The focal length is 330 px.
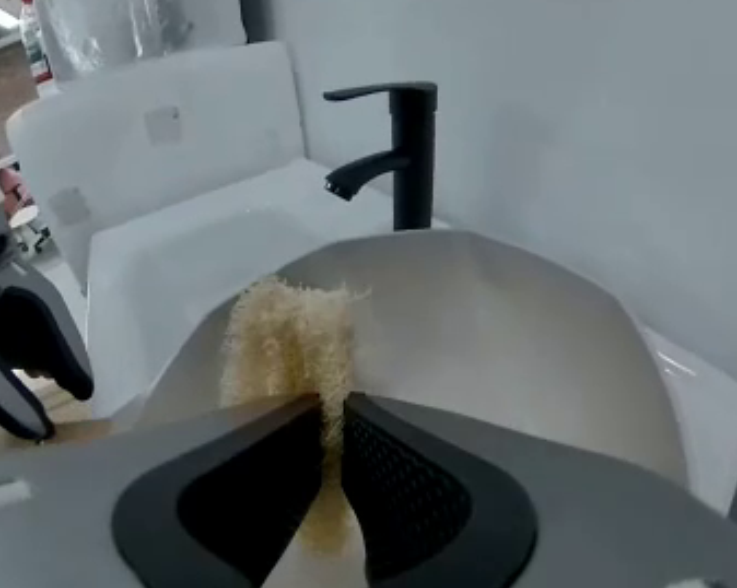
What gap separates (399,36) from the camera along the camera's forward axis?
0.33 m

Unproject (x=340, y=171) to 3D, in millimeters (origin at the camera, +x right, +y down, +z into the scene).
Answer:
(-22, -97, 250)

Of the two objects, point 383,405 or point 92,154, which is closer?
point 383,405

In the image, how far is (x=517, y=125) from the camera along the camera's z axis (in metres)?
0.29

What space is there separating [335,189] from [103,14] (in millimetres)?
541

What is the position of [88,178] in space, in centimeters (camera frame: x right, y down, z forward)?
(-45.1, -17.1, 40.5)

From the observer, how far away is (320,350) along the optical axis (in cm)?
11.6

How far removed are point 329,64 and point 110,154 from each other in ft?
1.27

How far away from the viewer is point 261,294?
12.6cm

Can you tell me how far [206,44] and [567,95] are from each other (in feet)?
1.91

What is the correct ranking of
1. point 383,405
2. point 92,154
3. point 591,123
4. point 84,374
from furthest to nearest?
point 92,154 > point 591,123 > point 84,374 > point 383,405

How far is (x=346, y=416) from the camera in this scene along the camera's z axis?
10.8cm

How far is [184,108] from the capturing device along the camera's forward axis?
44.3 cm

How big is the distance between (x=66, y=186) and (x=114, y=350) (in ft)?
1.13

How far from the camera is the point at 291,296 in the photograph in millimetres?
123

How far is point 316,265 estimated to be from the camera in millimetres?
285

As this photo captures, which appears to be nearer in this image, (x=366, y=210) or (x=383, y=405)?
(x=383, y=405)

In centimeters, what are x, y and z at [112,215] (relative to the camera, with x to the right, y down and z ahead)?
(-43.2, -11.9, 45.6)

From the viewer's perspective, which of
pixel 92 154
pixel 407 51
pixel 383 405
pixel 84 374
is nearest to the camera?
pixel 383 405

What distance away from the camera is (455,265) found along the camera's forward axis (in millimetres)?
267

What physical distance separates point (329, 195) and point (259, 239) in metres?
0.14

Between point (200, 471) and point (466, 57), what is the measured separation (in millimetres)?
382

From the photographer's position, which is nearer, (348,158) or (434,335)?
(434,335)
